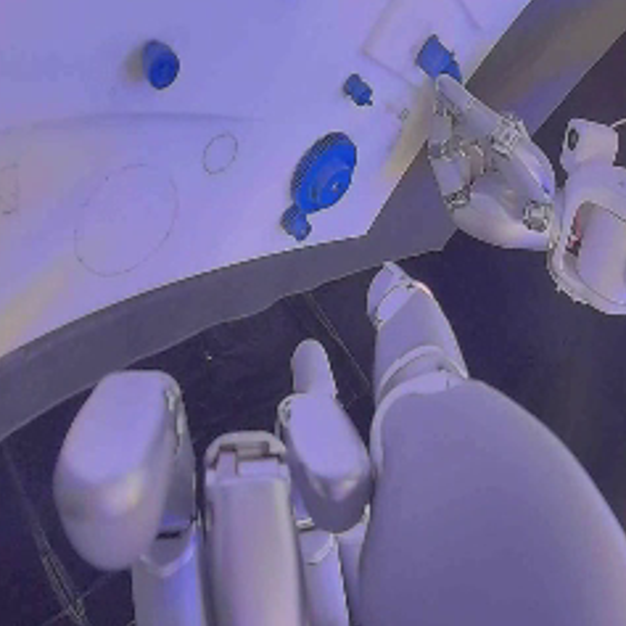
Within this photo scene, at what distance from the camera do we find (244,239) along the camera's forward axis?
29.2cm

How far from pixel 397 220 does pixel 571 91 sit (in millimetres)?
481

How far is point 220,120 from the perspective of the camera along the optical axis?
19.8 centimetres

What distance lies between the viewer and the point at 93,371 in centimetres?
25.2

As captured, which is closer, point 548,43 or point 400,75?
point 400,75

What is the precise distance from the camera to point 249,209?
0.27 metres

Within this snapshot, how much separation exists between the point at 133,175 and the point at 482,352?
947mm

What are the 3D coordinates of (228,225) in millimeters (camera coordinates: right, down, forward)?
(-63, -52, 268)

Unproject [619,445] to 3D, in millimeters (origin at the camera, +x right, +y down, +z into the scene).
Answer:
(902, 278, 755)

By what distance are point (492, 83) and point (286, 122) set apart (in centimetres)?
28.0

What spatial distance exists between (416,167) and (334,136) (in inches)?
7.02

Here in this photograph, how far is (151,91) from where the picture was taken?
0.15 meters

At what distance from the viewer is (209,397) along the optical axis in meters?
0.71

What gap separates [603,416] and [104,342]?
1.14 meters

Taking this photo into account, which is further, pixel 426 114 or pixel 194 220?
pixel 426 114

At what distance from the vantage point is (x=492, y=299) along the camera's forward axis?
2.961 ft

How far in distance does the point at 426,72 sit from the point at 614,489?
3.680 ft

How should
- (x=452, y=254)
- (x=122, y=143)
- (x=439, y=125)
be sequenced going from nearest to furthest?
(x=122, y=143) → (x=439, y=125) → (x=452, y=254)

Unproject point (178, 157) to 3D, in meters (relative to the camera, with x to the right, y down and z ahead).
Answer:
(-0.076, -0.071, 0.195)

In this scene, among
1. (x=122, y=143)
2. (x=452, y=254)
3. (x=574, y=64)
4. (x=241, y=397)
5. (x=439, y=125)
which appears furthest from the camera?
(x=452, y=254)

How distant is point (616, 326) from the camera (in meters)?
0.76

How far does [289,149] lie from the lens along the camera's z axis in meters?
0.26

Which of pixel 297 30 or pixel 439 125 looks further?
pixel 439 125
